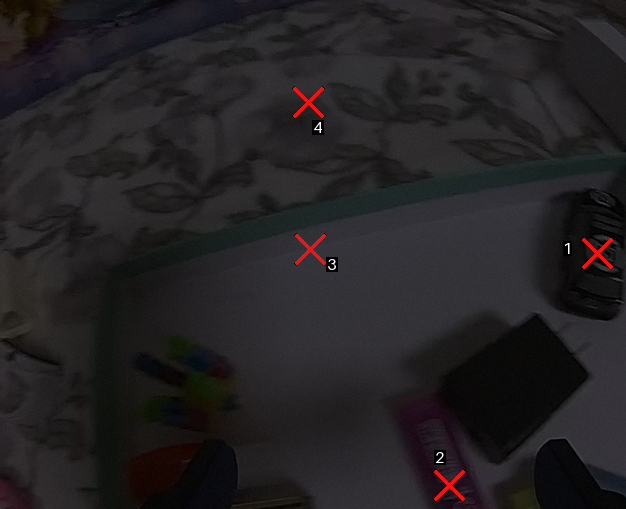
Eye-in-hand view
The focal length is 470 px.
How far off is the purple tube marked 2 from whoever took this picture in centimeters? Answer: 16.2 cm
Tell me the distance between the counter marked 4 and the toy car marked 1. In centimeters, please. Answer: 20.8 cm
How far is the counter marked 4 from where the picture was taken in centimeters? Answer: 30.9 cm
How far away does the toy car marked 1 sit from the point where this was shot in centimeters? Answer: 18.1 cm
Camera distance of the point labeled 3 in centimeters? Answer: 24.4 cm
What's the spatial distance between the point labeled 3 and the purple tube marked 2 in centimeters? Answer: 13.5 cm
